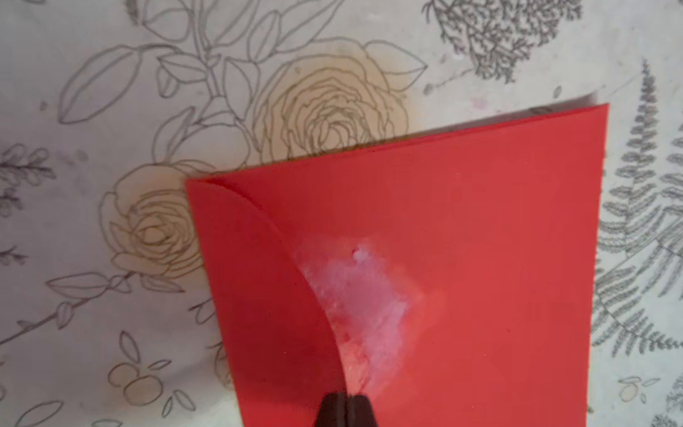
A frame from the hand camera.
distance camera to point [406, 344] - 4.6 inches
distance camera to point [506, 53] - 3.9 inches
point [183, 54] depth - 3.4 inches
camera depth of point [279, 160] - 3.8 inches
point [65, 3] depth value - 3.1 inches
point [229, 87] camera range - 3.5 inches
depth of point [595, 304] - 5.3 inches
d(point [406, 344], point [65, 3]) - 4.2 inches
